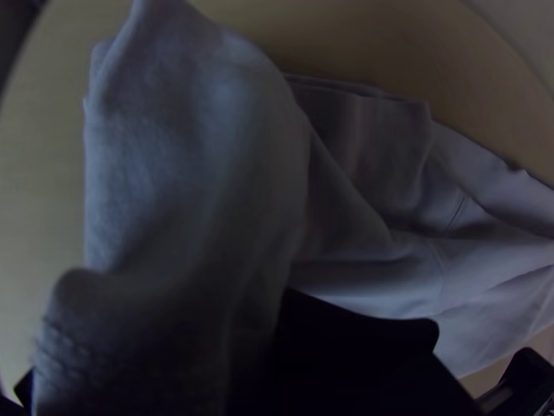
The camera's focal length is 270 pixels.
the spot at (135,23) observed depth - 77 mm
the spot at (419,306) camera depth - 141 mm
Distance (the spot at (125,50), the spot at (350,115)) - 101 mm
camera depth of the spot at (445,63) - 174 mm
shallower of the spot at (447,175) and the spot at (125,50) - The spot at (125,50)
